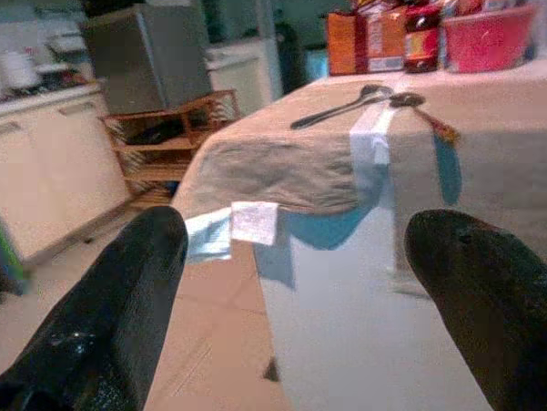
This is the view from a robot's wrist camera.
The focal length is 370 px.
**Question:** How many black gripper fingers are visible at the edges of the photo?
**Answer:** Two black gripper fingers are visible.

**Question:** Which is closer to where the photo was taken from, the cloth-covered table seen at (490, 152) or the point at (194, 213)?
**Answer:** The cloth-covered table seen at (490, 152)

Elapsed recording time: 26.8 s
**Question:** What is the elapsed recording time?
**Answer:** The elapsed recording time is 26.8 s.

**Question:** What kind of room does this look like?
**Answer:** It looks like a kitchen with pale cabinets along the left side.

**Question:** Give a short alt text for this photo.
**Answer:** Gripper facing a cloth-covered table with utensils

